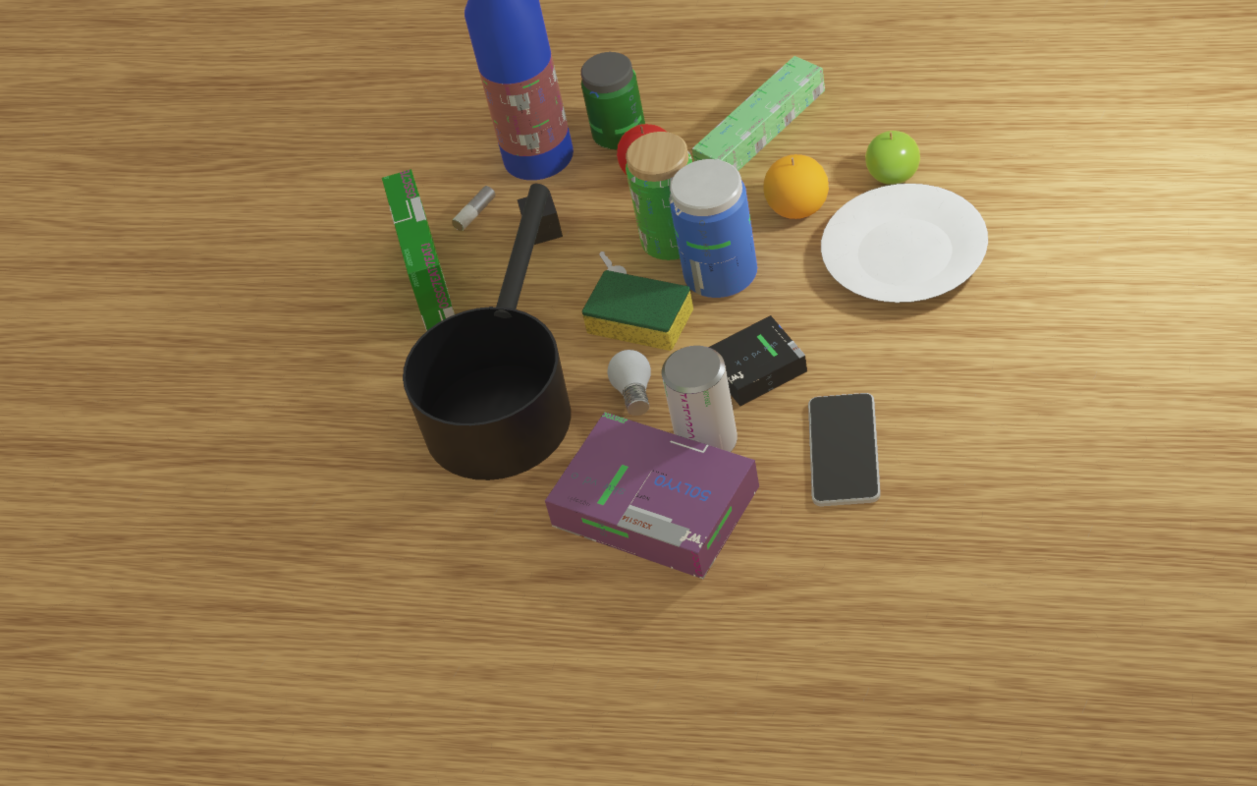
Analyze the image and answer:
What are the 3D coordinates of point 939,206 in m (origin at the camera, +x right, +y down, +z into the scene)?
(0.357, -0.214, 2.463)

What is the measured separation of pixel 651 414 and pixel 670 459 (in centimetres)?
11.6

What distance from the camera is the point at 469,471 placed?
230.6 cm

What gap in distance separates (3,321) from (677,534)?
93.9 centimetres

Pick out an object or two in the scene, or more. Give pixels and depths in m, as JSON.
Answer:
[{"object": "plate", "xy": [904, 243], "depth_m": 2.445}]

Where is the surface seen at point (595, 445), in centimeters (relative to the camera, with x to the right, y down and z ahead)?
(-3.5, 5.5, 226.1)

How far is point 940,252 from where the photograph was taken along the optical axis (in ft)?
7.961

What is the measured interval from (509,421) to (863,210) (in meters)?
0.517

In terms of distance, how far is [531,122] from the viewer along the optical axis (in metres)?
2.546

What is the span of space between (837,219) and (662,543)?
50.3cm

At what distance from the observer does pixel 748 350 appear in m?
2.340

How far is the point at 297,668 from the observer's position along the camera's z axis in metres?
2.186

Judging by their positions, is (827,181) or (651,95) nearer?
(827,181)

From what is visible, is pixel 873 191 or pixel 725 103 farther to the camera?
pixel 725 103

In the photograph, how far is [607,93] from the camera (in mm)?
2559

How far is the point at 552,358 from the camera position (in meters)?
2.347

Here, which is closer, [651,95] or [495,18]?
[495,18]

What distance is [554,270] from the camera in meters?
2.507
